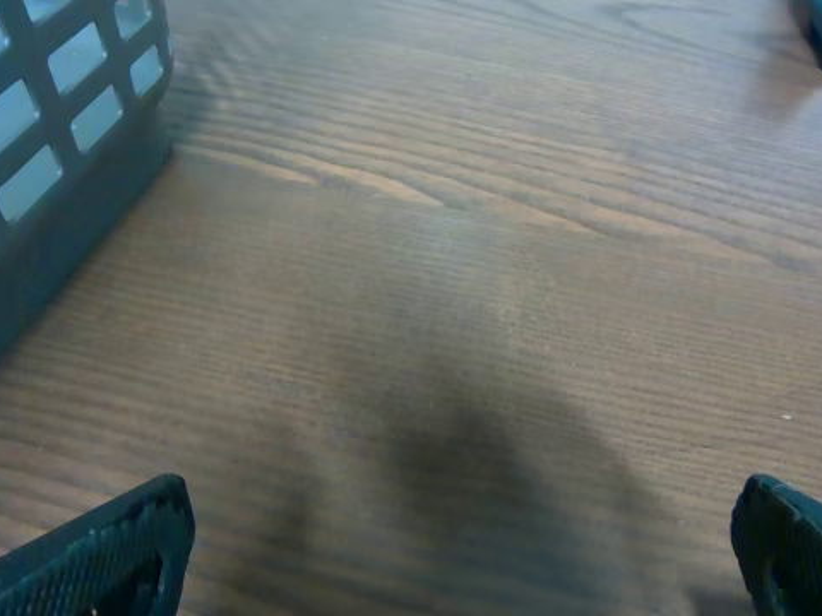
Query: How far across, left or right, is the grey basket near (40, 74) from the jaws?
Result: left: 121 millimetres
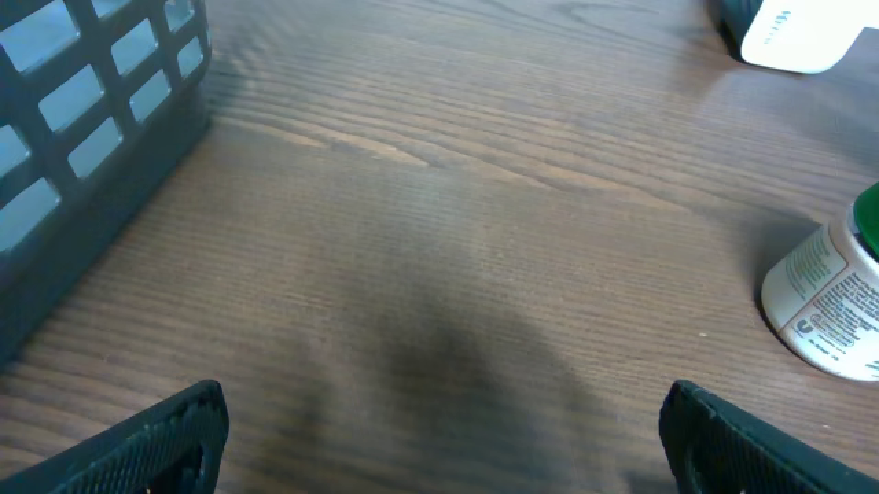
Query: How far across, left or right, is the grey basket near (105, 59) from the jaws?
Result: left: 121 millimetres
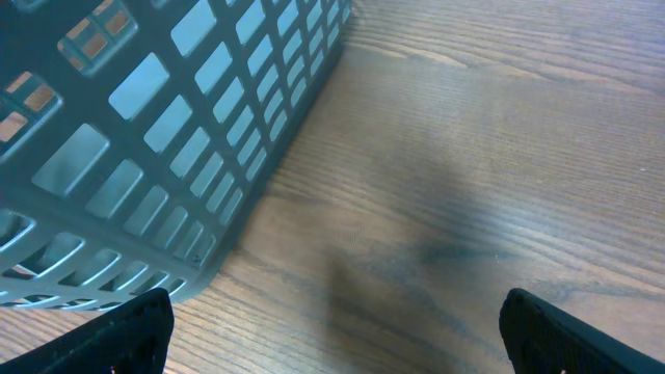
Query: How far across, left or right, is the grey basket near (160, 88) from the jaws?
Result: left: 70 millimetres
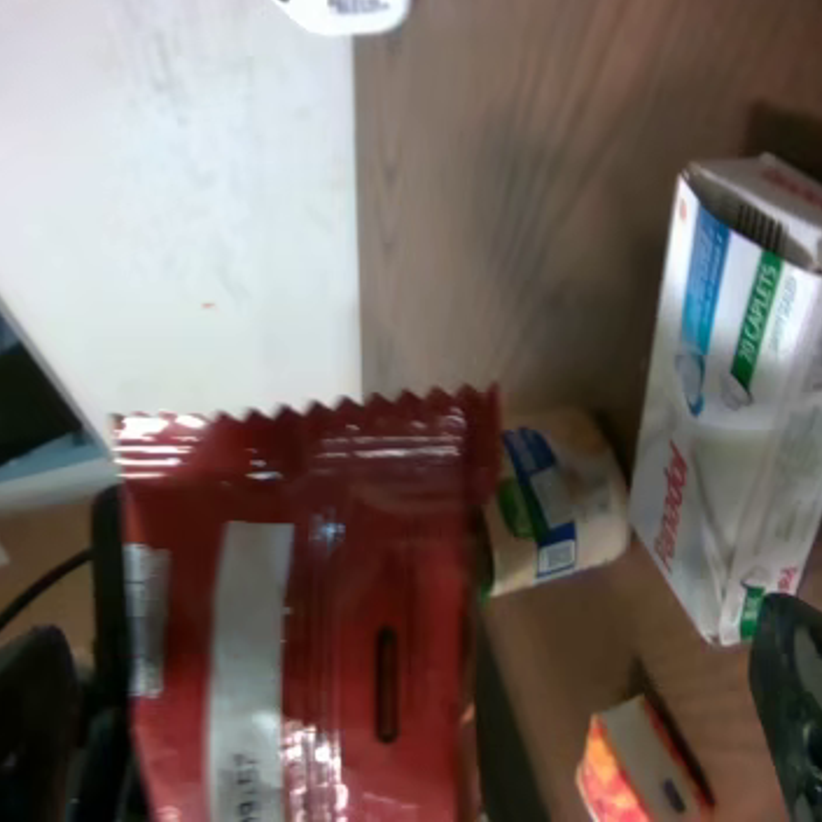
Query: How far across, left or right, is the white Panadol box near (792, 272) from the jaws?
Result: right: 75 millimetres
